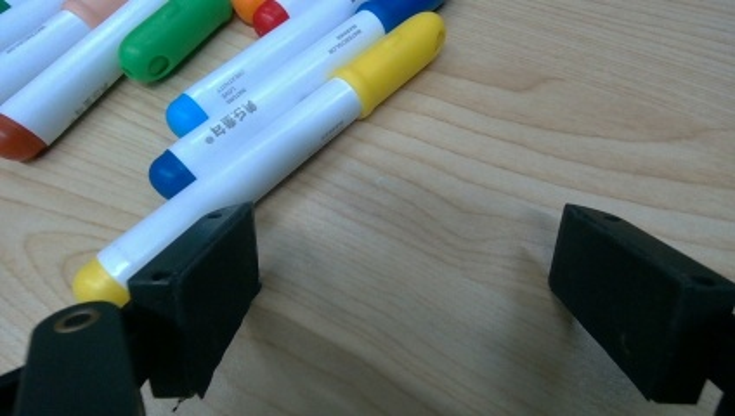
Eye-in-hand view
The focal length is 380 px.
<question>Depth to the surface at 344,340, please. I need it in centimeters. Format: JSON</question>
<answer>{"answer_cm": 9.5}</answer>
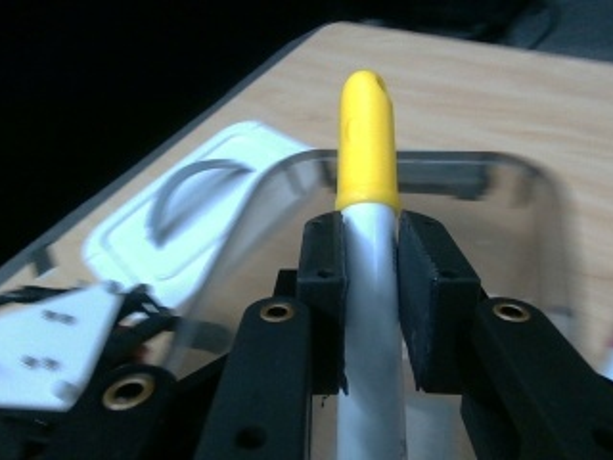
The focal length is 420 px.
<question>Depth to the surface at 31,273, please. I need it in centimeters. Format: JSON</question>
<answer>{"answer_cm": 45.9}</answer>
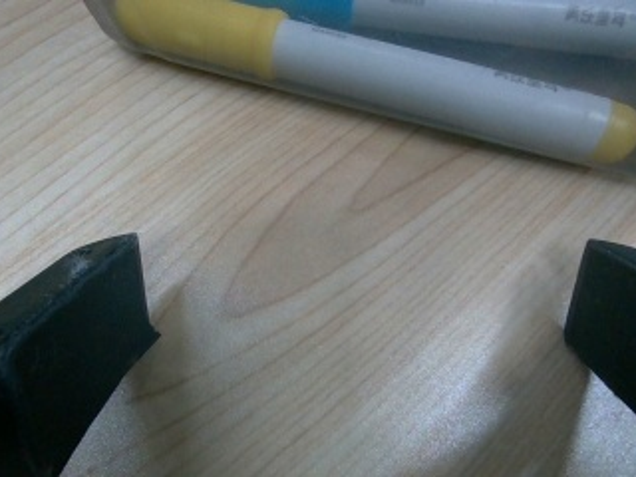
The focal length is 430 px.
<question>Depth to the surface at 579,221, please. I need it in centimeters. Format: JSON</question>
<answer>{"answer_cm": 11.2}</answer>
